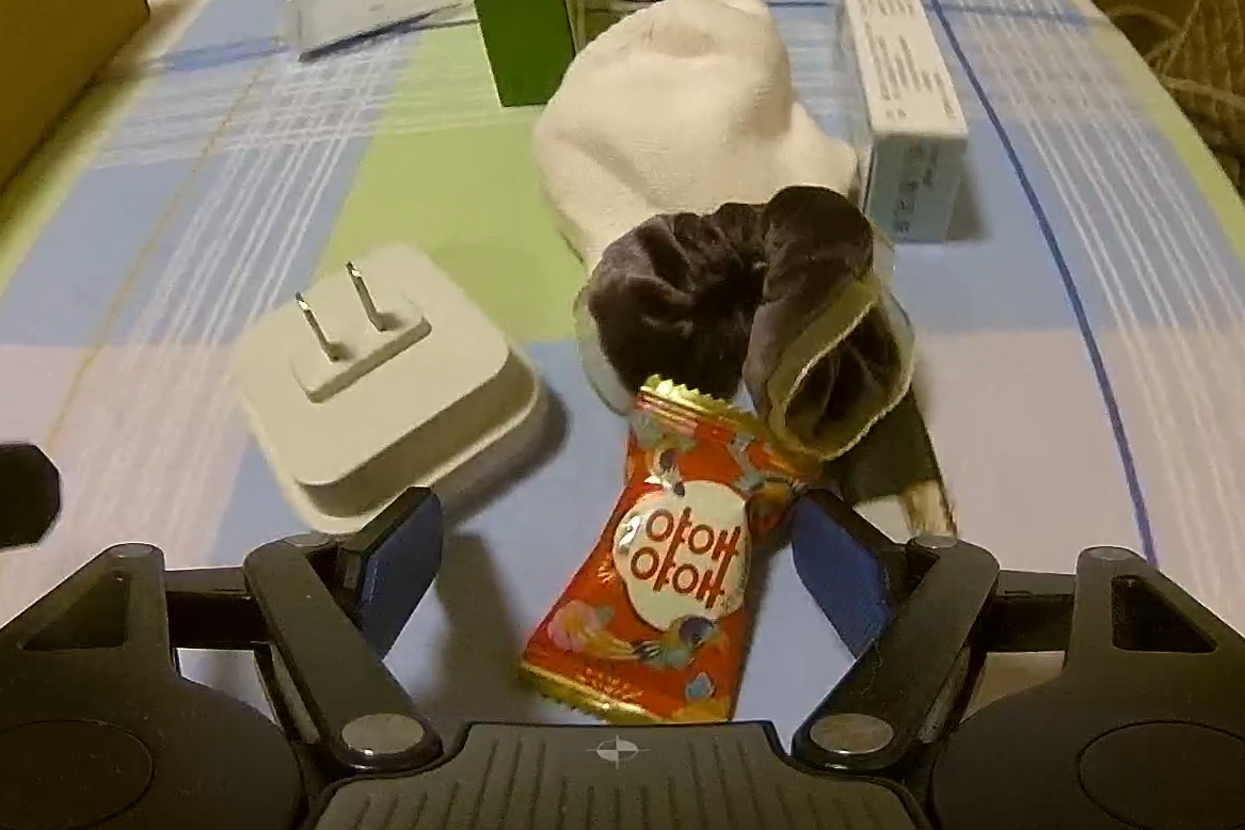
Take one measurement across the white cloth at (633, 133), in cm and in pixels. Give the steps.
Real size: about 7.4 cm
Edges: (537, 162), (791, 86)
Size in the image = sqrt((791 - 537)^2 + (162 - 86)^2) = 265 px
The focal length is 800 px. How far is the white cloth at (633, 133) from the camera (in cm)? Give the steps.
Distance = focal length * real size / size in the image = 800 * 7.4 / 265 = 22.3 cm
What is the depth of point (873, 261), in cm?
15.4
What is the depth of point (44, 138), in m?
0.321
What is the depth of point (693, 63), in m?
0.211
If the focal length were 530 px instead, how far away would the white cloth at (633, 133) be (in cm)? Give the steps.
Distance = focal length * real size / size in the image = 530 * 7.4 / 265 = 14.8 cm
